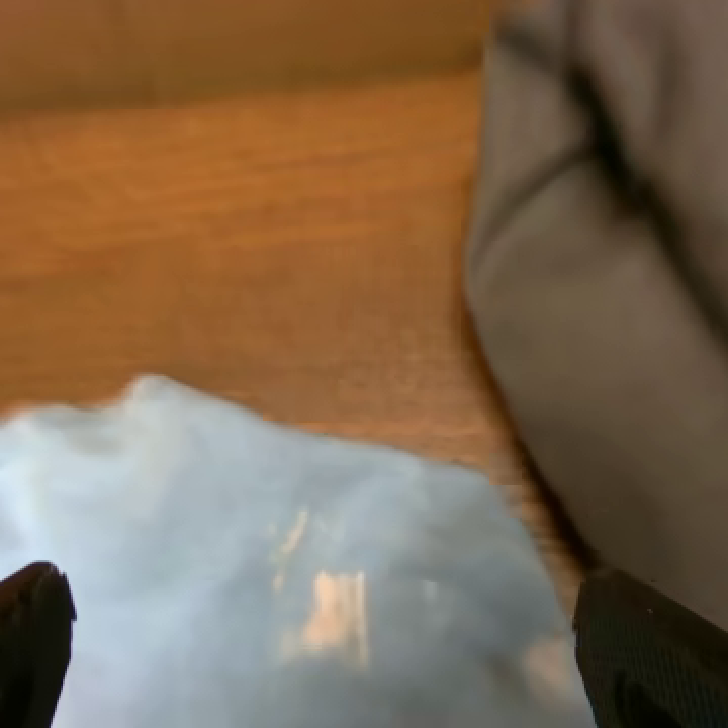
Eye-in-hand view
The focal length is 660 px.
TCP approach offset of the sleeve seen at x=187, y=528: 3 in
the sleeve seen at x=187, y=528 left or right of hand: left
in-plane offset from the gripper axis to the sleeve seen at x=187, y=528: left 2 in, down 2 in
